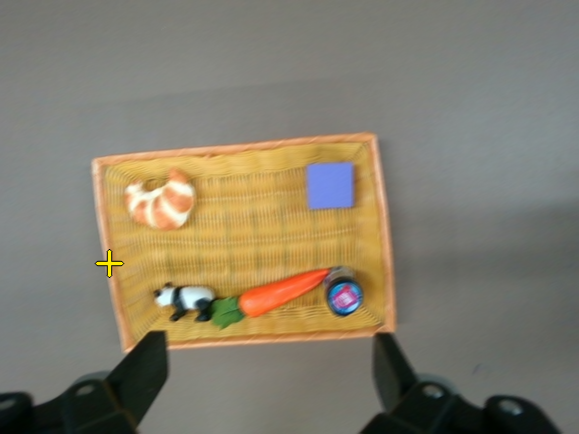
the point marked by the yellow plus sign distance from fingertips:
16.1 in
